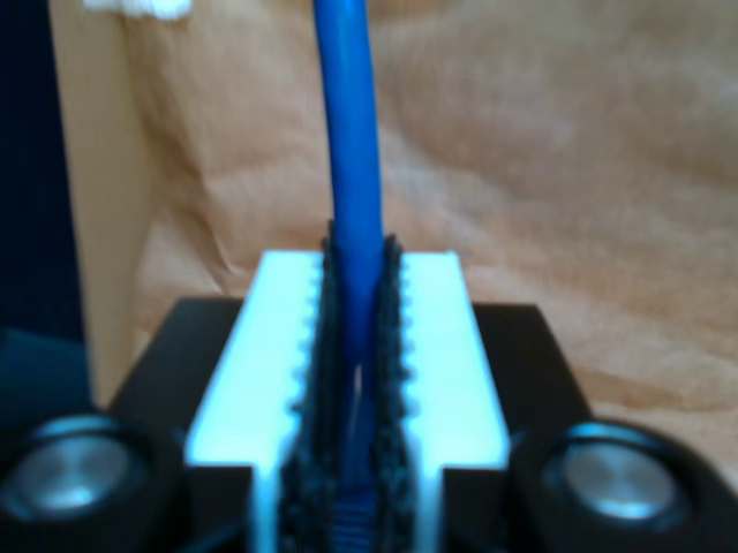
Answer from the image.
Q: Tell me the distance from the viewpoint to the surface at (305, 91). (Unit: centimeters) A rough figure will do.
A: I'd say 26 centimeters.
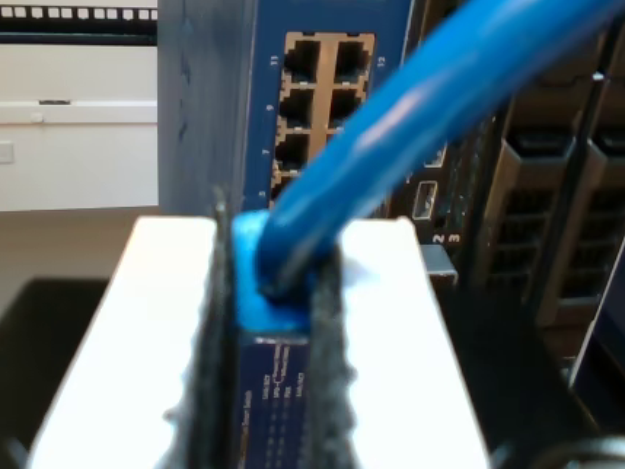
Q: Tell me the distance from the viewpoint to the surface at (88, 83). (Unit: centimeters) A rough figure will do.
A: I'd say 362 centimeters.
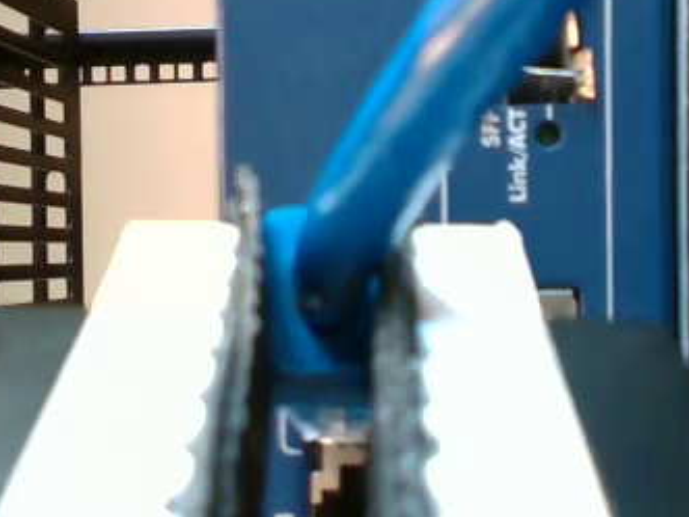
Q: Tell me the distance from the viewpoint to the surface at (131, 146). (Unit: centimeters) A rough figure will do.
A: I'd say 221 centimeters.
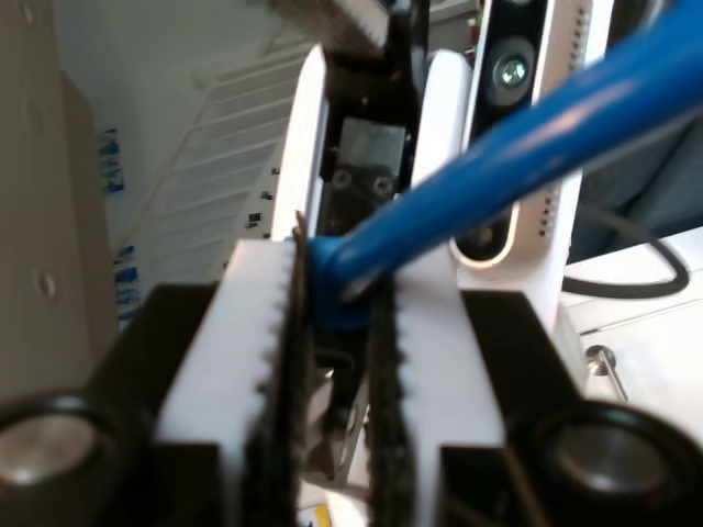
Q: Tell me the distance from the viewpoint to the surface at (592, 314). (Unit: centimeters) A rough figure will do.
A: I'd say 162 centimeters.
